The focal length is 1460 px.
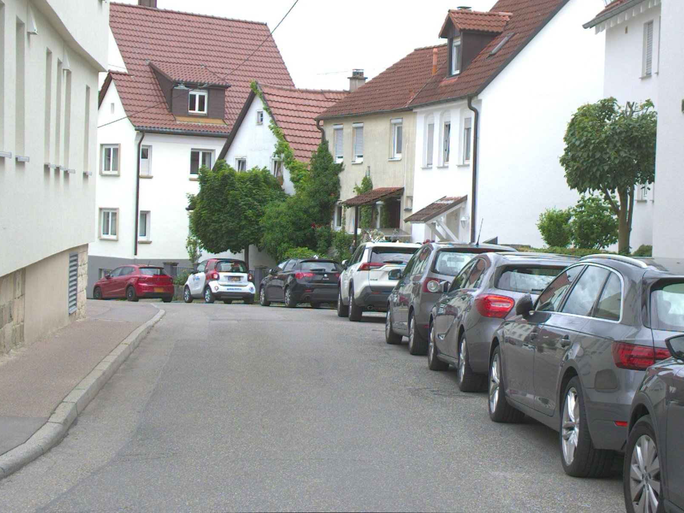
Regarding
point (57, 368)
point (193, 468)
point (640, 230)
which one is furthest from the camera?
point (640, 230)

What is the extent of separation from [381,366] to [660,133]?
37.4 feet

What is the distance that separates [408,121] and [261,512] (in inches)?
1556

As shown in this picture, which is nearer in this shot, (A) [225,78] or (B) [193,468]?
(B) [193,468]

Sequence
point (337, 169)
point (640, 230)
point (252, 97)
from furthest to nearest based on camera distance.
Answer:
point (252, 97), point (337, 169), point (640, 230)

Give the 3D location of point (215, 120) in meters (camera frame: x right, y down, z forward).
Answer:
(-5.76, -6.15, 66.58)

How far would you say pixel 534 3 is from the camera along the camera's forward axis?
44.7 meters

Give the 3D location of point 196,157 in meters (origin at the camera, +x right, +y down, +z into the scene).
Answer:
(-6.50, -4.43, 65.53)

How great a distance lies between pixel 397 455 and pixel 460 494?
1.47 meters

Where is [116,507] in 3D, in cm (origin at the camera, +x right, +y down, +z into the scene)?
(-127, 141, 827)

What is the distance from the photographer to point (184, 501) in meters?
8.44

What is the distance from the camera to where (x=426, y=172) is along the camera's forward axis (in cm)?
4585

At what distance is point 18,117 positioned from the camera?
1441 cm

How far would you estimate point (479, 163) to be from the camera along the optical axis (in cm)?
4169

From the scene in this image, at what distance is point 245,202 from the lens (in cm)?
5440

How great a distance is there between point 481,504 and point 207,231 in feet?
159

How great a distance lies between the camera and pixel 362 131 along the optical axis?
165 ft

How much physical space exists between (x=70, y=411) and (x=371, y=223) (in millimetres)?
38641

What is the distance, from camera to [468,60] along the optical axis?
44517 millimetres

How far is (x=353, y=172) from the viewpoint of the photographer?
51137 mm

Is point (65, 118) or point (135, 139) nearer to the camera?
point (65, 118)

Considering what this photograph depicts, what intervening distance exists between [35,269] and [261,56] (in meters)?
56.4

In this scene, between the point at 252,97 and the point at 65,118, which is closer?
the point at 65,118
